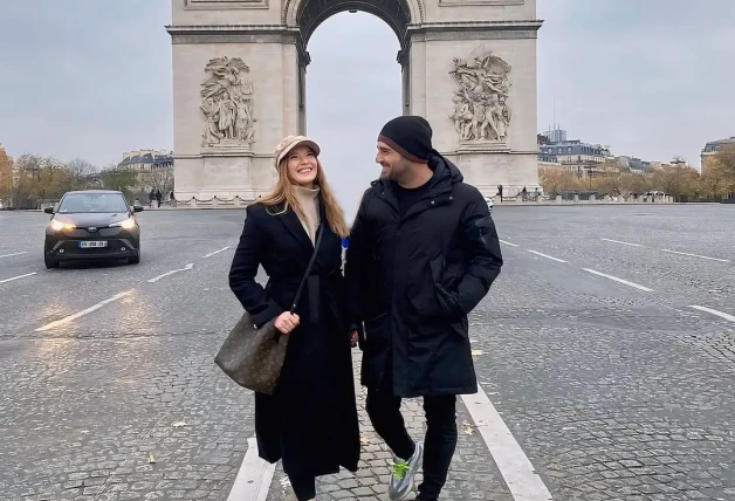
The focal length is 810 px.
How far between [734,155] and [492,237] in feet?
251

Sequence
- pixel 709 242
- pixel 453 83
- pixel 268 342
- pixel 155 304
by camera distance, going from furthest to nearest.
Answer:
1. pixel 453 83
2. pixel 709 242
3. pixel 155 304
4. pixel 268 342

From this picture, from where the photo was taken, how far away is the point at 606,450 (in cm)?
382

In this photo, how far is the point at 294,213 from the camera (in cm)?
305

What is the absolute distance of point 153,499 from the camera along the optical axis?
331 centimetres

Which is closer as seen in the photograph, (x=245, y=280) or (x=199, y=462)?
(x=245, y=280)

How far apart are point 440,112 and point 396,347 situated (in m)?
36.6

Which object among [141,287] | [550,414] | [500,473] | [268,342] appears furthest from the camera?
[141,287]

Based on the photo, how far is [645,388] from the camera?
16.3ft

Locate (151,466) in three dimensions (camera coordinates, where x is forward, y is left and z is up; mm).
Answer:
(3688, 984, -984)

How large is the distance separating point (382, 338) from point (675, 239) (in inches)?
661

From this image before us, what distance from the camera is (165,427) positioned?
4.27 m

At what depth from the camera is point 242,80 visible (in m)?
38.8

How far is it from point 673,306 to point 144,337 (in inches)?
205

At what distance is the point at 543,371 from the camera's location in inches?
215

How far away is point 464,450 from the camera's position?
3.89m

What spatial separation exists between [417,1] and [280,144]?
37414mm

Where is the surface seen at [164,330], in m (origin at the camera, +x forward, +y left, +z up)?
(7.23, 1.81, -0.72)

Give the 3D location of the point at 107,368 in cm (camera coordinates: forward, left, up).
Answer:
(574, 185, -83)

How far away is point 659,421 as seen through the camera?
4.25 metres

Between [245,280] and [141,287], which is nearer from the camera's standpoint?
[245,280]

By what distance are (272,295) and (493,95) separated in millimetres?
36946

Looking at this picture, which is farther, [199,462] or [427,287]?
[199,462]
